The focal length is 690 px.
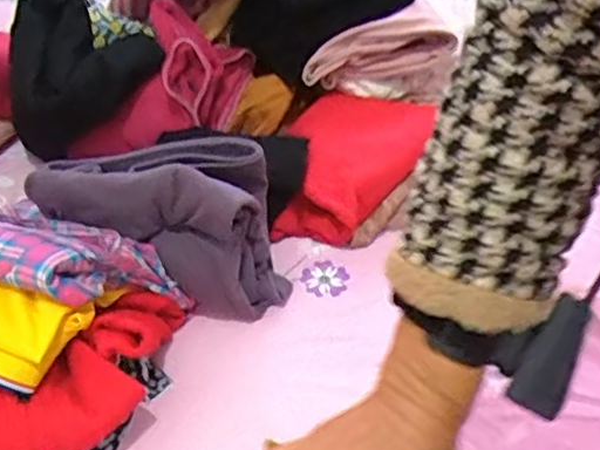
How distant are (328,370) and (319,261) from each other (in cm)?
12.2

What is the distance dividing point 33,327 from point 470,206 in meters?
0.368

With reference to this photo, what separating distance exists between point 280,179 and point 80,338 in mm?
264

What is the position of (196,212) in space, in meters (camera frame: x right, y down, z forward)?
(-0.091, -0.011, 0.596)

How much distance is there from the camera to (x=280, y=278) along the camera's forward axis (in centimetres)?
67.7

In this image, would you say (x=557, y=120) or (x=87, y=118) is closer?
(x=557, y=120)

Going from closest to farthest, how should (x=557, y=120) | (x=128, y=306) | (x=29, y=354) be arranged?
1. (x=557, y=120)
2. (x=29, y=354)
3. (x=128, y=306)

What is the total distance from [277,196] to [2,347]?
0.309m

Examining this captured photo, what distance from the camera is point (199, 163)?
0.630 m

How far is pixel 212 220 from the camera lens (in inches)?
23.29

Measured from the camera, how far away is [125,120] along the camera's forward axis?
30.41 inches

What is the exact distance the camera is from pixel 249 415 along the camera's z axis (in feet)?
1.980

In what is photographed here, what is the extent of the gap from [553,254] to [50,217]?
429mm

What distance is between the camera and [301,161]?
722 millimetres

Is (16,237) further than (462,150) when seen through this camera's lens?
Yes

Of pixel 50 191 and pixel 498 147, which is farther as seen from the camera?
pixel 50 191

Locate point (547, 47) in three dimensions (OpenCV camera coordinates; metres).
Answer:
(0.112, -0.081, 0.332)

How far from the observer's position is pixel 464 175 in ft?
1.217

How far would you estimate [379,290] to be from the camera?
67.8cm

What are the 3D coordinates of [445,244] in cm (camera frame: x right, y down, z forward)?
(7.8, 1.1, 38.2)

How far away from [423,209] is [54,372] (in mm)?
336

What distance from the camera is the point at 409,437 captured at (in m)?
0.399

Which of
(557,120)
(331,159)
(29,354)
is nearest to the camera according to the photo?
(557,120)
